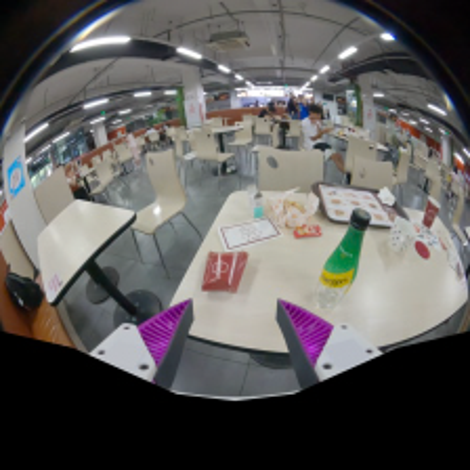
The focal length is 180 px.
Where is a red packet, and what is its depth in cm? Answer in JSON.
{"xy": [225, 269], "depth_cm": 38.2}
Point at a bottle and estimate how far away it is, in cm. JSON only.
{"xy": [345, 252], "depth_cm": 24.3}
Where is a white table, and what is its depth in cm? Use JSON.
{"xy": [294, 294], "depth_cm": 35.0}
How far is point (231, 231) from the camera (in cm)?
53.2
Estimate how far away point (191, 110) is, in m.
5.399
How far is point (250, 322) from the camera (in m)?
0.316
